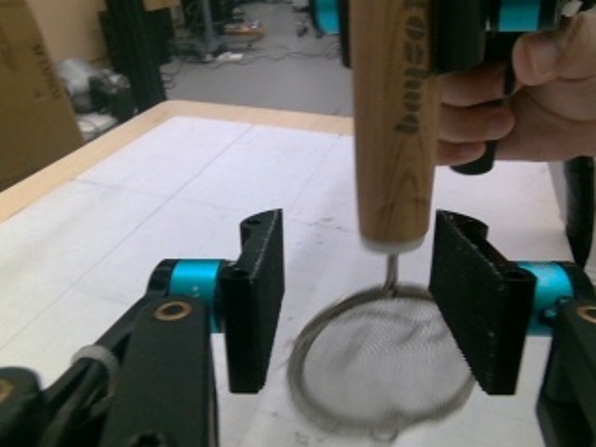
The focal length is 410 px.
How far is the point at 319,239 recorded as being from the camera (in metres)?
0.359

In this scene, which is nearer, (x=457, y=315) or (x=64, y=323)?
(x=457, y=315)

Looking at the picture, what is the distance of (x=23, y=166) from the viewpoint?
173.0 cm

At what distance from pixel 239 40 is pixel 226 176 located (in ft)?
12.118

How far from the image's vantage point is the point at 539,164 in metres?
0.449

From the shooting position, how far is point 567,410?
2.67 inches

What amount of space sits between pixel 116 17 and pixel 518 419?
1.429 m

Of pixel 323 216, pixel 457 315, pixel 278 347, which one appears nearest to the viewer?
pixel 457 315

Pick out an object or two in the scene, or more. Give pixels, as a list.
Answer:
- wooden handle (395, 120)

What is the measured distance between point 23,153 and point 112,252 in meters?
1.693

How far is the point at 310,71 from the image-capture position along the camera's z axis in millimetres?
3025

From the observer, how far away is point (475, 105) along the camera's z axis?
0.630 ft

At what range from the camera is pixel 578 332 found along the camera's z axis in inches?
2.37

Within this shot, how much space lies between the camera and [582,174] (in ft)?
1.001

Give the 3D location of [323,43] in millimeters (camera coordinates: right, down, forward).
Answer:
(236, -1646, 3689)

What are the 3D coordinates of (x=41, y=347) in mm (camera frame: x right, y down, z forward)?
(-172, 84, 281)

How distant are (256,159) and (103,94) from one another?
217.9cm

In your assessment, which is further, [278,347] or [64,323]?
[64,323]
